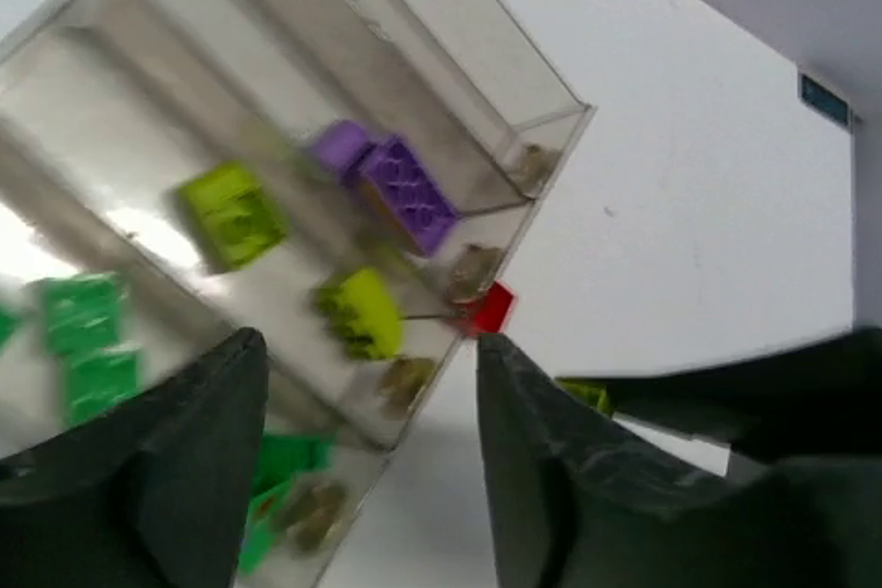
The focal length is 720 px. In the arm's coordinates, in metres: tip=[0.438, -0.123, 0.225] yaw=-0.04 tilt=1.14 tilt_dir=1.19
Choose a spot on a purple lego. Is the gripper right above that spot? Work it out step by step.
Purple lego: pixel (394, 180)
Where the gripper would land: (120, 355)
Offset right in the image ≈ 0.120 m
Offset up in the image ≈ 0.087 m
Image right, in the arm's axes = (cos(yaw), sin(yaw)) = (cos(-0.04), sin(-0.04)) = (0.999, -0.040)
Image up, in the arm's axes = (-sin(yaw), cos(yaw)) = (0.040, 0.999)
Move = offset right × image right + offset up × image up = 0.120 × (0.999, -0.040) + 0.087 × (0.040, 0.999) = (0.123, 0.082) m
New position = tip + move = (0.438, -0.123) + (0.123, 0.082) = (0.561, -0.041) m
Length of the move = √(0.123² + 0.082²) = 0.148 m
Lined up (within 0.02 m)? 0.148 ≥ 0.02, so no
